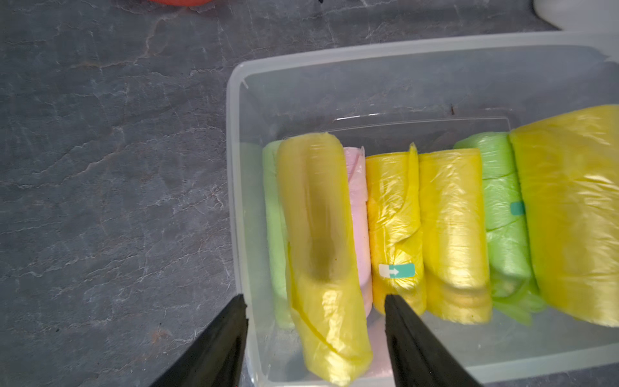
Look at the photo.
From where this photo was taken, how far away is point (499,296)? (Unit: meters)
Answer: 0.182 meters, roughly.
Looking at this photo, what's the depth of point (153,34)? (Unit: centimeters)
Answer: Approximately 22.2 centimeters.
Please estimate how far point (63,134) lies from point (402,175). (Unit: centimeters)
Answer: Close to 32.9 centimeters.
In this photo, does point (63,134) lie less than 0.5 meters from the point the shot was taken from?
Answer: yes
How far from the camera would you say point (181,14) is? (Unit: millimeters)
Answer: It's roughly 224 millimeters from the lens.
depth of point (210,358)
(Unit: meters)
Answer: Depth: 0.069 meters.
